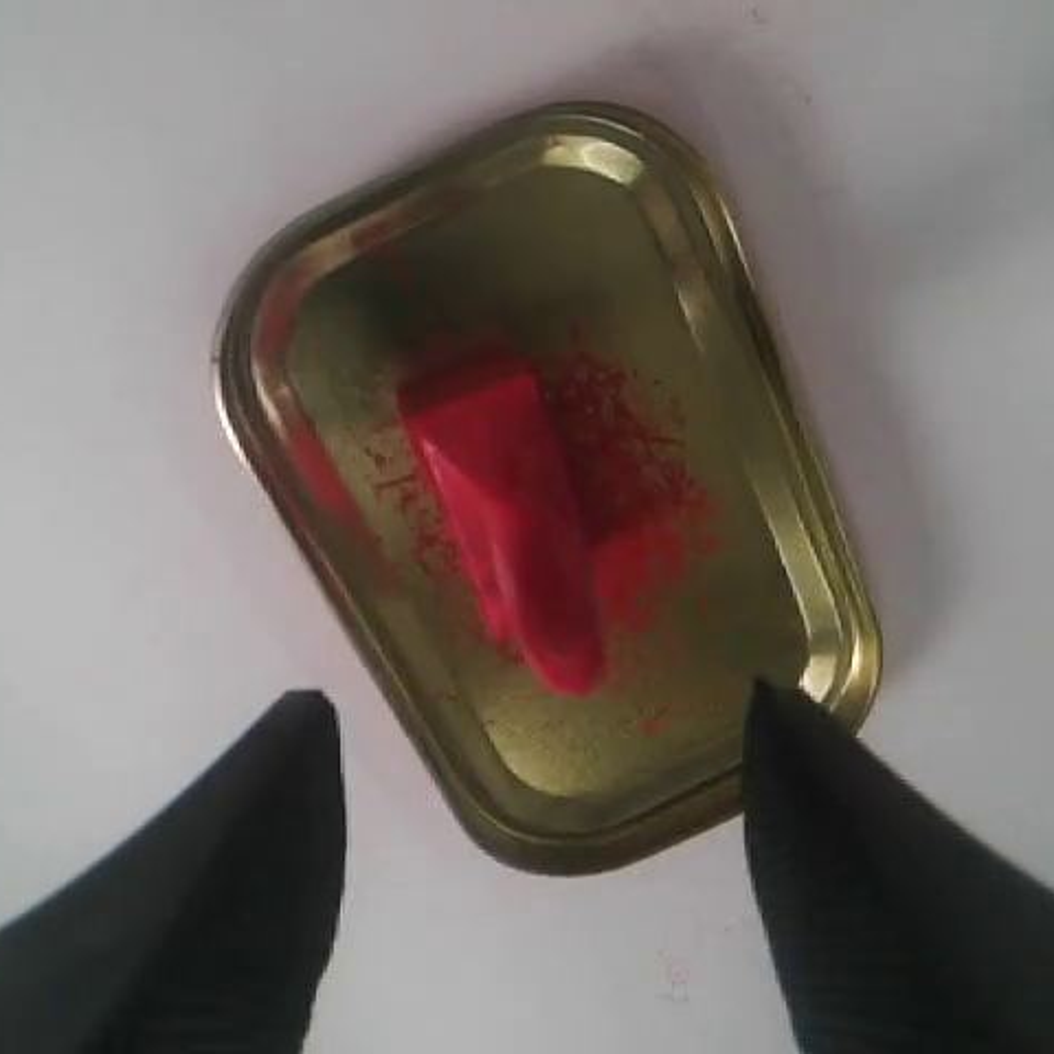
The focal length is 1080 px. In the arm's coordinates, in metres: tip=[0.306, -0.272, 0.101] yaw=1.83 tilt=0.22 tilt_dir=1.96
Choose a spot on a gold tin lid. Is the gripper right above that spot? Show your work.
Gold tin lid: at (749, 418)
Spot straight below the gripper: (468, 586)
Error right in the image ≈ 0.052 m
Error up in the image ≈ 0.019 m
Image right, in the arm's axes = (cos(yaw), sin(yaw)) = (cos(1.83), sin(1.83)) = (-0.256, 0.967)
Image up, in the arm's axes = (-sin(yaw), cos(yaw)) = (-0.967, -0.256)
Move = error right · image right + error up · image up = 0.052 · (-0.256, 0.967) + 0.019 · (-0.967, -0.256) = (-0.032, 0.045) m
New position = tip + move = (0.306, -0.272) + (-0.032, 0.045) = (0.274, -0.227) m
Length of the move = √((-0.032)² + 0.045²) = 0.055 m
Lined up (within 0.02 m)? 0.055 ≥ 0.02, so no
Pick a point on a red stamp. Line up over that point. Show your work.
Red stamp: at (503, 523)
Spot straight below the gripper: (468, 586)
Error right in the image ≈ 0.002 m
Error up in the image ≈ 0.016 m
Image right, in the arm's axes = (cos(yaw), sin(yaw)) = (cos(1.83), sin(1.83)) = (-0.256, 0.967)
Image up, in the arm's axes = (-sin(yaw), cos(yaw)) = (-0.967, -0.256)
Move = error right · image right + error up · image up = 0.002 · (-0.256, 0.967) + 0.016 · (-0.967, -0.256) = (-0.016, -0.002) m
New position = tip + move = (0.306, -0.272) + (-0.016, -0.002) = (0.290, -0.274) m
Length of the move = √((-0.016)² + (-0.002)²) = 0.016 m
Lined up already (within 0.02 m)? 0.016 < 0.02, so yes
